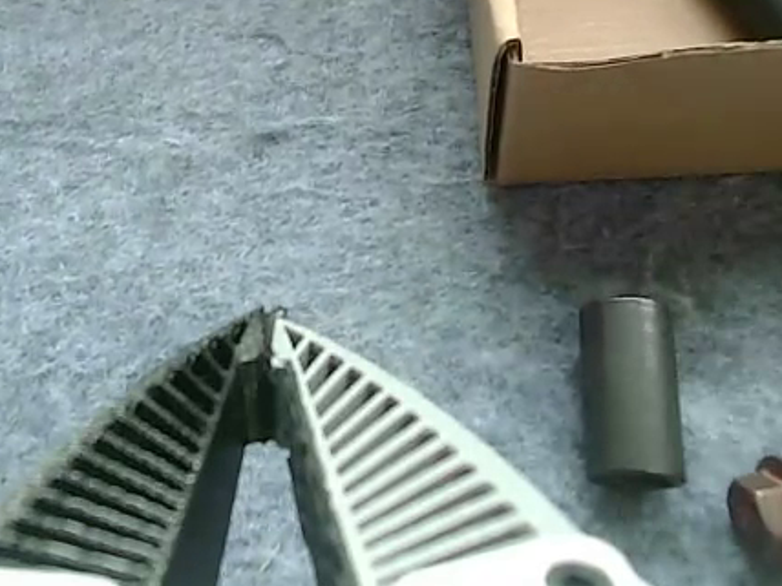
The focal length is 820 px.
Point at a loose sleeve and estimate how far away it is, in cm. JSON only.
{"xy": [631, 391], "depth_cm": 15.6}
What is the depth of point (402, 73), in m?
0.22
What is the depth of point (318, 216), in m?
0.20
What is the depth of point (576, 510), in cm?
16.1
